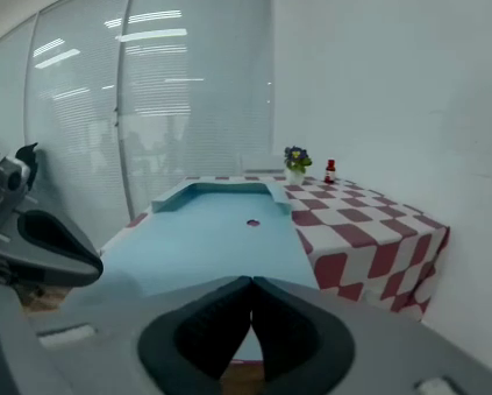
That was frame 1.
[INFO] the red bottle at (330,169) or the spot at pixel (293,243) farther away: the red bottle at (330,169)
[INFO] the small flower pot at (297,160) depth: 62.7 cm
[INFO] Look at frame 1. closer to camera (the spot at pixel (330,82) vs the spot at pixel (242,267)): the spot at pixel (242,267)
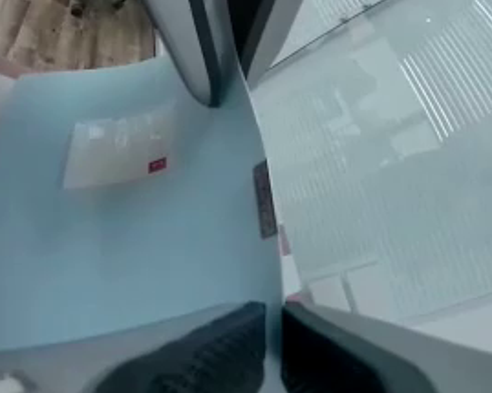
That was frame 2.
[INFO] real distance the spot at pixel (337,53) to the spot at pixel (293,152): 43.4 cm
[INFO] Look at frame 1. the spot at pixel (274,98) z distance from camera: 111.5 cm
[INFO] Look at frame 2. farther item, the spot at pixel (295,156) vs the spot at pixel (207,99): the spot at pixel (295,156)
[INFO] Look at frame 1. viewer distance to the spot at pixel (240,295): 9.6 cm
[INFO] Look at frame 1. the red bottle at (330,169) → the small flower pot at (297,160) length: 21.4 cm
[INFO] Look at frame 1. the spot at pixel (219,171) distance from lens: 122.9 cm
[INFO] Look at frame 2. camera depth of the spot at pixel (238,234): 13.7 cm
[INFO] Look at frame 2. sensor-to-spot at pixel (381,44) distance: 84.3 cm
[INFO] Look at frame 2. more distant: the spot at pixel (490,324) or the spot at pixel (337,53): the spot at pixel (337,53)
